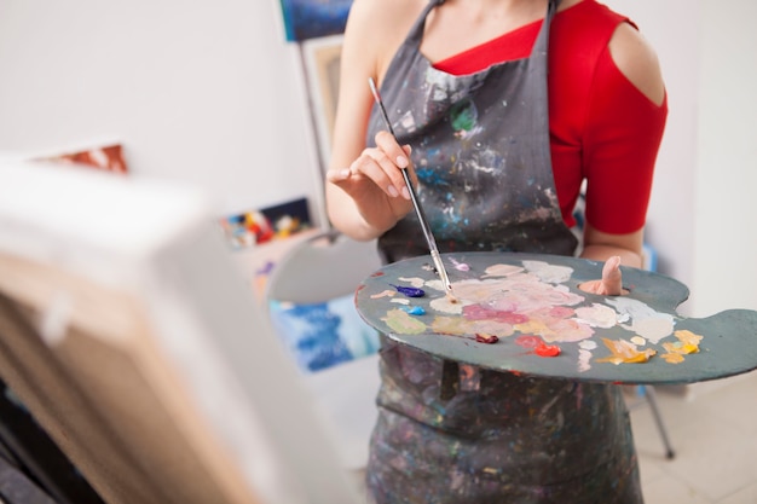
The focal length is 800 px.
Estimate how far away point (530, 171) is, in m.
0.894
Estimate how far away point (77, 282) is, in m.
0.406
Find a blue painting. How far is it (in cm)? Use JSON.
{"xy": [323, 332], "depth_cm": 194.8}
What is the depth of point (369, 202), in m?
0.902
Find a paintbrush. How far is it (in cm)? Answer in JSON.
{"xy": [416, 198], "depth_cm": 85.2}
